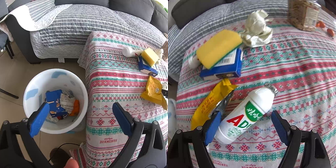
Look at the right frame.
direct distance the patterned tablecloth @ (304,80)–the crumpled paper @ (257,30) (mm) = 136
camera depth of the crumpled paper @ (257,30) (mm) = 143
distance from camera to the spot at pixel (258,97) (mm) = 97
